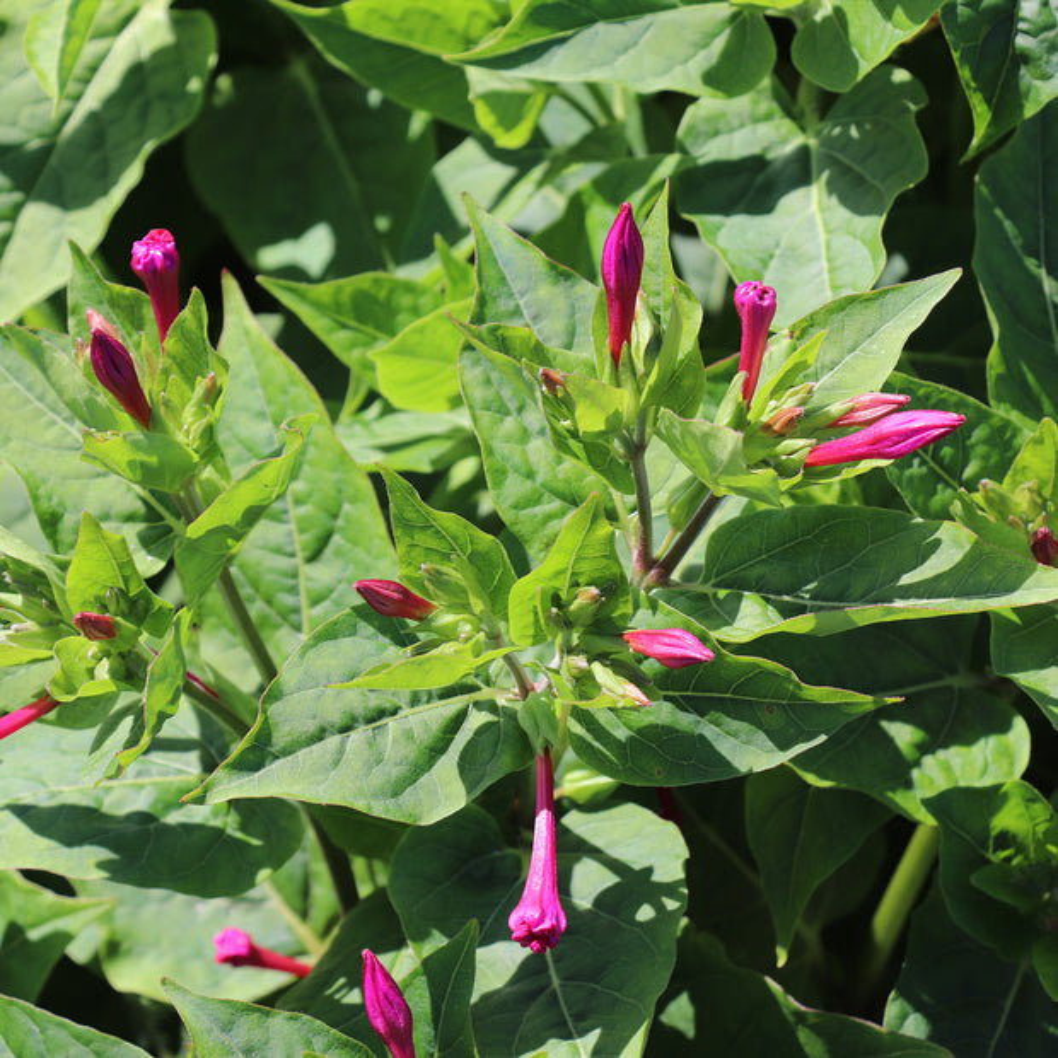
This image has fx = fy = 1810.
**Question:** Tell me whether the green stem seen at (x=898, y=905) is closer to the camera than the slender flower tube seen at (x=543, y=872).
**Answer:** no

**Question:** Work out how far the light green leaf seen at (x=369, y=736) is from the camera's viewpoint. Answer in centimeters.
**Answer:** 33.8 centimeters

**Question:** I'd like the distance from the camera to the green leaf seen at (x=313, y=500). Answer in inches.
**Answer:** 16.0 inches

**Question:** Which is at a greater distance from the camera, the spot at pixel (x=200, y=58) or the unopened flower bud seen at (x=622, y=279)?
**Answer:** the spot at pixel (x=200, y=58)

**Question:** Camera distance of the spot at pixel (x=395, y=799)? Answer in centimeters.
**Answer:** 33.4 centimeters

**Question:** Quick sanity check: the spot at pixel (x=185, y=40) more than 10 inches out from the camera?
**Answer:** yes

